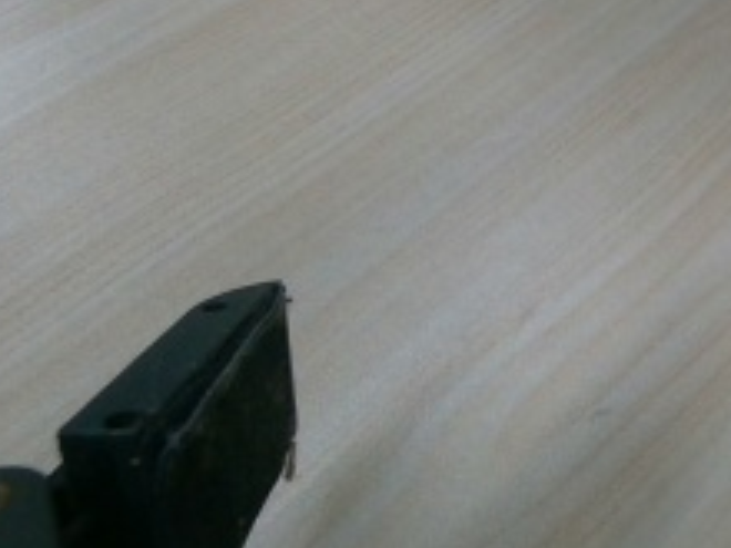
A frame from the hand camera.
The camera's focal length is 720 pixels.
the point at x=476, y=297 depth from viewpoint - 140 mm
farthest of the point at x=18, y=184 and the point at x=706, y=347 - the point at x=18, y=184
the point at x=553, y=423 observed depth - 126 mm
